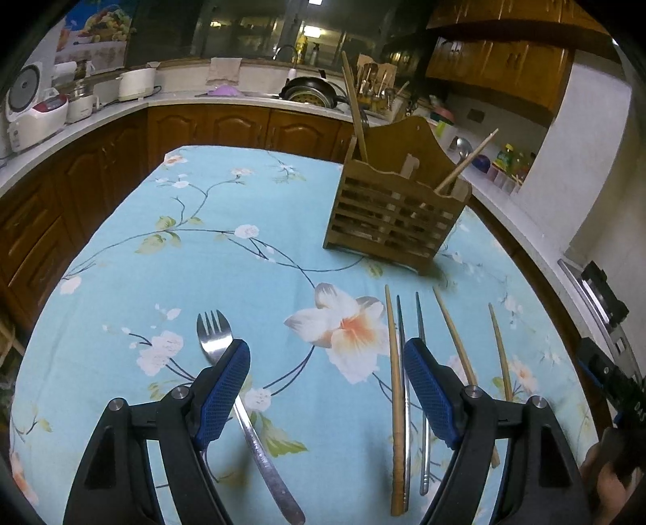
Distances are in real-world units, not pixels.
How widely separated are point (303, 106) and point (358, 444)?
1291 mm

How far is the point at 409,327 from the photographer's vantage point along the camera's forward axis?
252mm

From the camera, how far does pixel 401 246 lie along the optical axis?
305mm

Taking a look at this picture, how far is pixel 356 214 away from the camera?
27.7 centimetres

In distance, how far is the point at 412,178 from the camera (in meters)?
0.24

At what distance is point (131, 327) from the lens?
0.550 ft

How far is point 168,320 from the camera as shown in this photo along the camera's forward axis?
0.611 ft

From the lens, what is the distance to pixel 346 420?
16.9cm

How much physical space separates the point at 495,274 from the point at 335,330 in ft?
1.16

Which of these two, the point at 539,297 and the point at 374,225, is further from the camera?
the point at 539,297

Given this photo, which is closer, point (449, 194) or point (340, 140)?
point (449, 194)

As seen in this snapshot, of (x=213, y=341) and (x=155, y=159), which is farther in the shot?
(x=155, y=159)

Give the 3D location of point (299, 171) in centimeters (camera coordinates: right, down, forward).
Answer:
(-5.4, -21.3, 47.1)

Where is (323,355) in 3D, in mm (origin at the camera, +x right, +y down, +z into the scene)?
(-3, 67, 206)

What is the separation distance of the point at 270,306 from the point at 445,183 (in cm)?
25.4

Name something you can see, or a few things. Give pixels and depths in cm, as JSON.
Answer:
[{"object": "wooden caddy", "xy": [394, 220], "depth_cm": 27.6}, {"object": "fork", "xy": [215, 343], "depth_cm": 18.6}]

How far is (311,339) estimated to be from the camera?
0.22 meters

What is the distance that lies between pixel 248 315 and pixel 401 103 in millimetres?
1780
